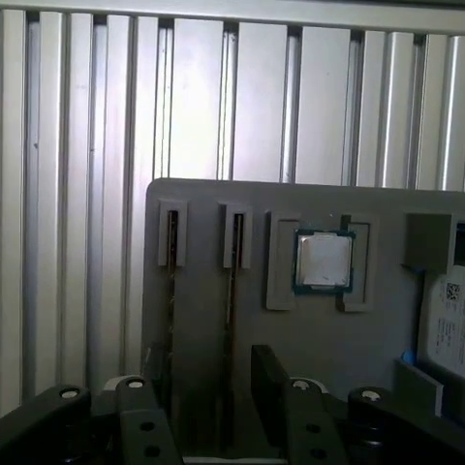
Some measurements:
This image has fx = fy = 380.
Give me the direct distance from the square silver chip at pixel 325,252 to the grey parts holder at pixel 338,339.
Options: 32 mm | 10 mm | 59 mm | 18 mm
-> 59 mm
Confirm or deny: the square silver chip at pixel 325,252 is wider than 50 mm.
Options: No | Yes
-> No
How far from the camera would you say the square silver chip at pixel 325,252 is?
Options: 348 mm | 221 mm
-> 221 mm
